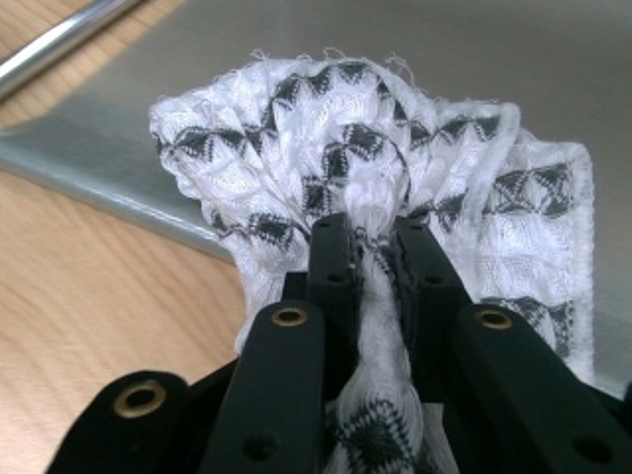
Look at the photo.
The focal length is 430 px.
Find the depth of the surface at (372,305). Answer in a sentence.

The surface at (372,305) lies at roughly 87 mm from the camera.

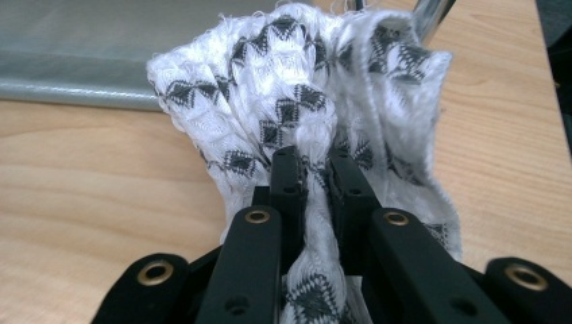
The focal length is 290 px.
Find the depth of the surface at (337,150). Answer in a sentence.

The surface at (337,150) lies at roughly 106 mm from the camera.

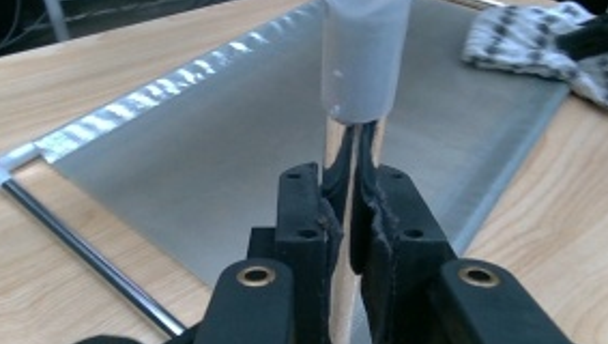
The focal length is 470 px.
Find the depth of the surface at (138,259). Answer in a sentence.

The surface at (138,259) lies at roughly 250 mm from the camera.

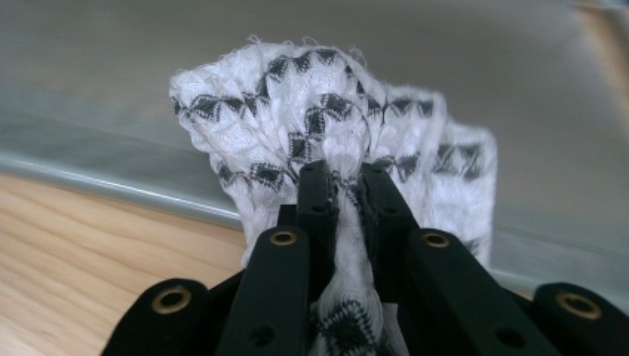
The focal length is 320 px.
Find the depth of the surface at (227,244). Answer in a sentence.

The surface at (227,244) lies at roughly 125 mm from the camera.

